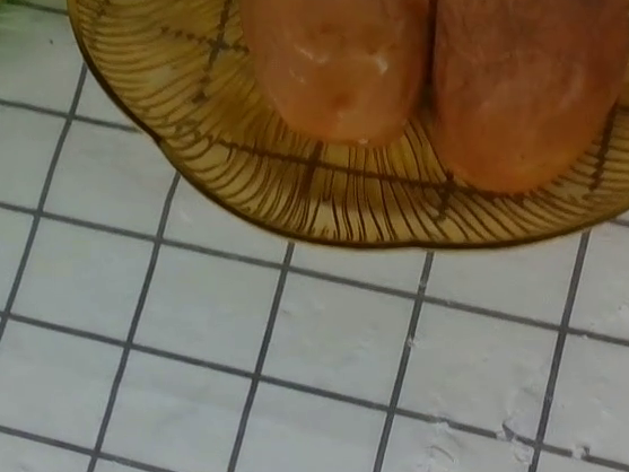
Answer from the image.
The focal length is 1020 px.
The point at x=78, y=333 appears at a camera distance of 0.364 metres.
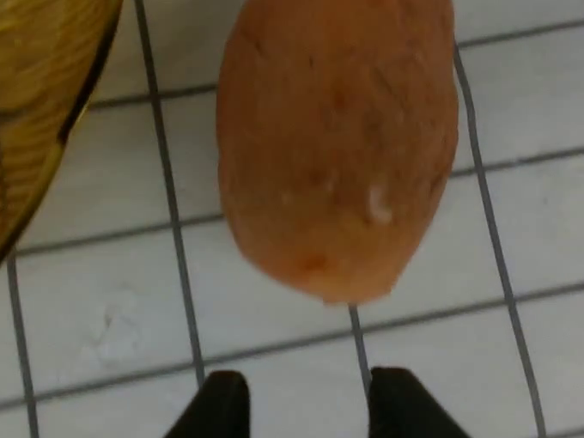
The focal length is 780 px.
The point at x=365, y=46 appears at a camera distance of 0.188 metres.
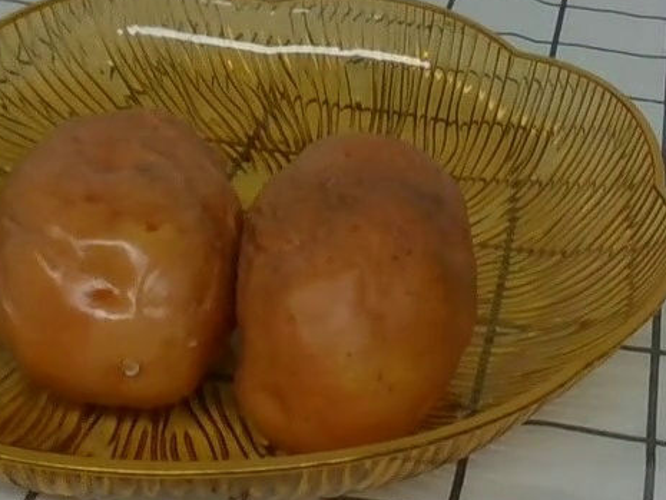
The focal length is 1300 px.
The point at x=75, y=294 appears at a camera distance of 0.306 metres.
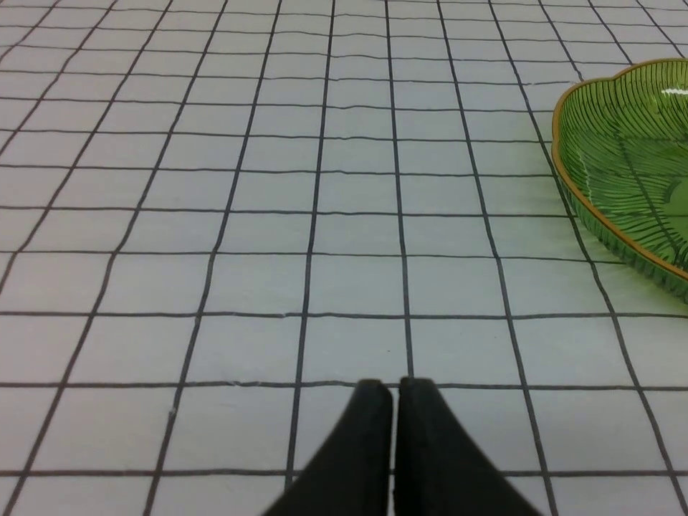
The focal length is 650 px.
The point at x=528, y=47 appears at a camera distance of 0.524 metres.
